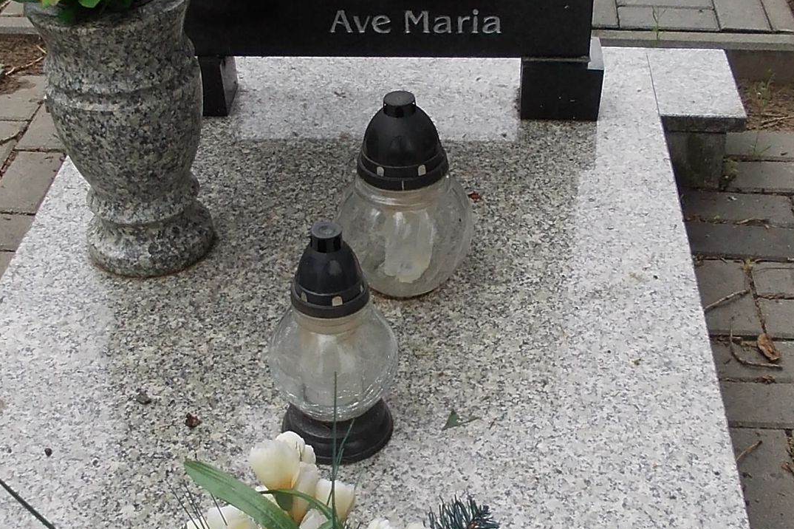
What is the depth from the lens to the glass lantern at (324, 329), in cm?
130.2
